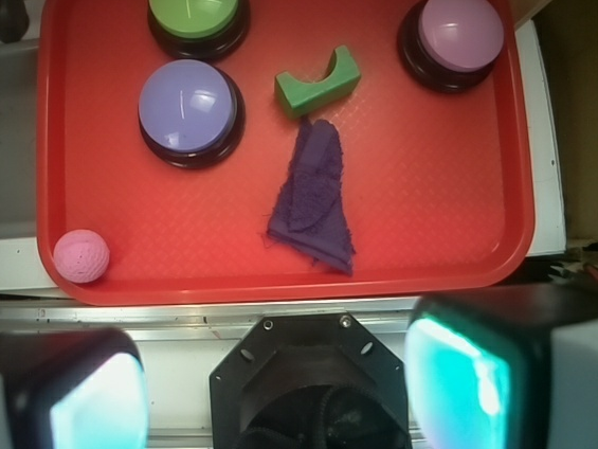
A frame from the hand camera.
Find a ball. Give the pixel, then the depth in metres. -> (80, 256), 0.246 m
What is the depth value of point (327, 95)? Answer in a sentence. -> Its depth is about 0.286 m.
